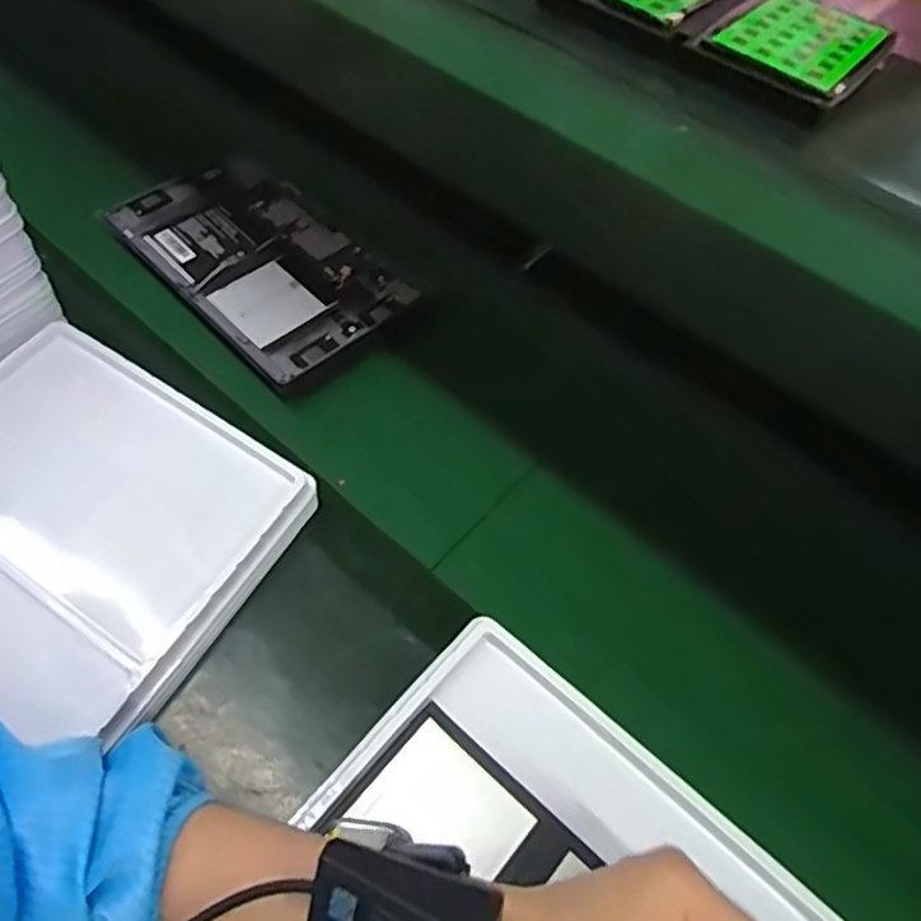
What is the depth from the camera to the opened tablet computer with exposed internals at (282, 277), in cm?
62.2
